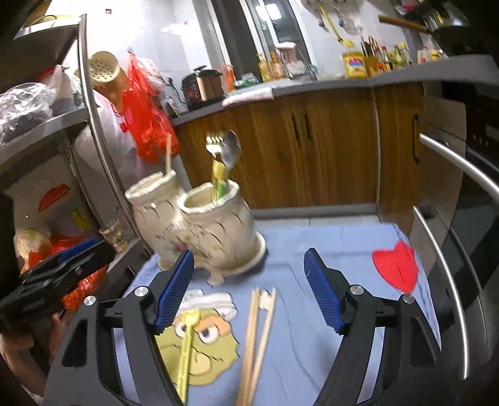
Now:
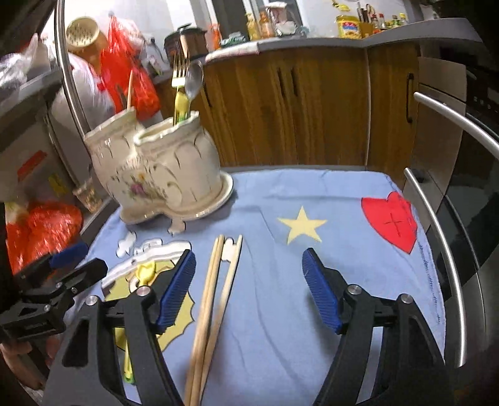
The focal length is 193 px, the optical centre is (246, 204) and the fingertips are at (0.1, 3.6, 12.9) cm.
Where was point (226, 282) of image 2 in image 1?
[265, 326]
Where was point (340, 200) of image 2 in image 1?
[355, 255]
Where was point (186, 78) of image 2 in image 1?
[222, 147]
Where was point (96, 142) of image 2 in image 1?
[141, 203]
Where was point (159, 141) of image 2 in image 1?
[207, 213]
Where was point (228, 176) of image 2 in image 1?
[260, 237]
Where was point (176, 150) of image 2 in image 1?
[222, 220]
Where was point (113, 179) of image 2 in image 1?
[158, 237]
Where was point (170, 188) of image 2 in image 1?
[215, 251]
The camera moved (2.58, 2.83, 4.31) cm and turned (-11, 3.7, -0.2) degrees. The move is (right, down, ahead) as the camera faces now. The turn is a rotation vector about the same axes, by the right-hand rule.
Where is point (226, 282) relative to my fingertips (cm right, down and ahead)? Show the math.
In image 1: (265, 326)
Lens distortion: too large to triangulate
Estimated depth ≈ 15.9 cm
Right of the camera ≈ -1.8 cm
Down from the camera ≈ 6.8 cm
From the fingertips = (right, down, depth) − fingertips = (-1.8, 6.8, 15.9) − (0.1, 3.6, 12.9) = (-1.9, 3.2, 3.0) cm
Would closing now pinch that exact spot? no
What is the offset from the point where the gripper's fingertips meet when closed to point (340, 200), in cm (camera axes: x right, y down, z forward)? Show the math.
In image 1: (355, 255)
Lens distortion: too large to triangulate
Estimated depth ≈ 20.3 cm
Right of the camera ≈ 10.7 cm
Down from the camera ≈ -0.5 cm
From the fingertips = (right, down, depth) − fingertips = (10.7, -0.5, 20.3) − (0.1, 3.6, 12.9) = (10.6, -4.1, 7.4) cm
Would closing now pinch that exact spot? no
